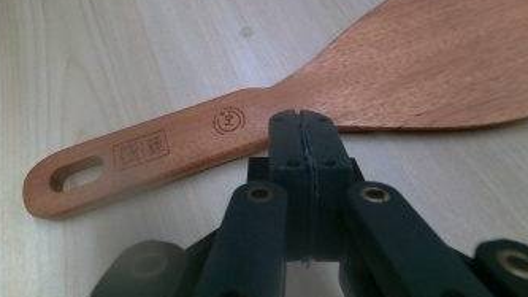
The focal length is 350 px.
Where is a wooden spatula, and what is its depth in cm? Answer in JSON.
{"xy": [470, 56], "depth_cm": 13.7}
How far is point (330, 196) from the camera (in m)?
0.076
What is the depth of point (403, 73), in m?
0.135
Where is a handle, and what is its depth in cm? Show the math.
Pixel: (213, 132)
Endpoints: (24, 196), (274, 113)
Size in the image = √((274 − 24)² + (196 − 113)²) = 263 px
Physical size ≈ 9.5 cm
Depth = focal length × physical size ÷ size in the image = 350 × 9.5 ÷ 263 = 12.6 cm
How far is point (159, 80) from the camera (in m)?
0.150
